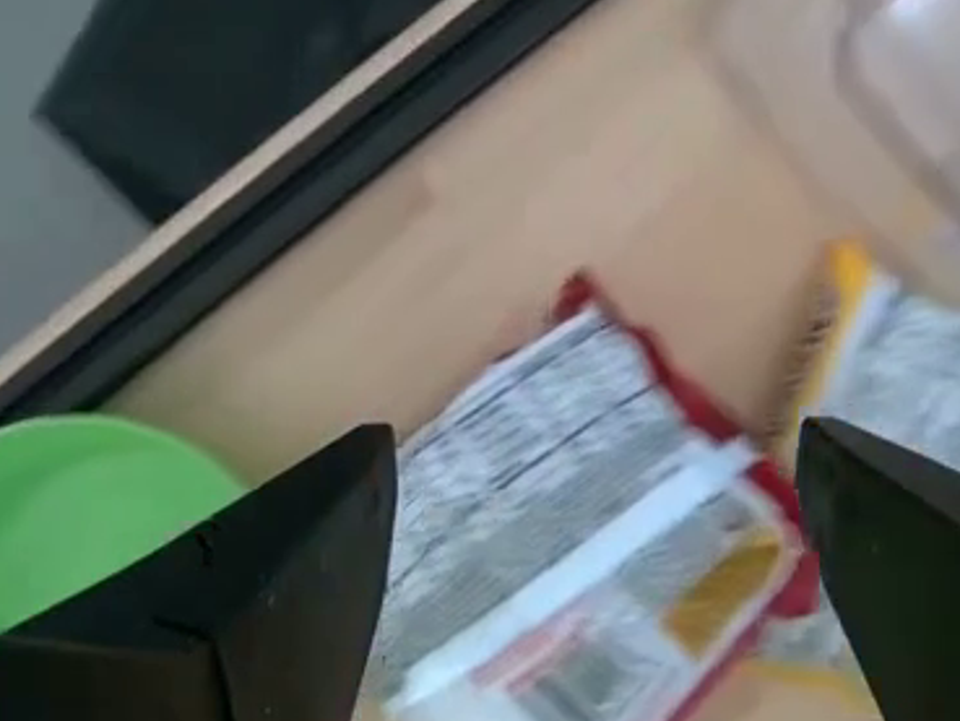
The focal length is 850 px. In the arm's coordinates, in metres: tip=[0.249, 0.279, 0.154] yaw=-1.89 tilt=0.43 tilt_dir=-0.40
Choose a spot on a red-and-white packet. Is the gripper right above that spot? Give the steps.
Red-and-white packet: at (584, 514)
Where the gripper would land: (540, 410)
Gap right in the image ≈ 0.011 m
Gap up in the image ≈ -0.026 m
Image right, in the arm's axes = (cos(yaw), sin(yaw)) = (cos(-1.89), sin(-1.89)) = (-0.314, -0.949)
Image up, in the arm's axes = (-sin(yaw), cos(yaw)) = (0.949, -0.314)
Move = gap right × image right + gap up × image up = 0.011 × (-0.314, -0.949) + (-0.026) × (0.949, -0.314) = (-0.028, -0.002) m
Goal = tip + move = (0.249, 0.279) + (-0.028, -0.002) = (0.221, 0.277) m
Length of the move = √((-0.028)² + (-0.002)²) = 0.028 m
Lined up (within 0.02 m)? 0.028 ≥ 0.02, so no
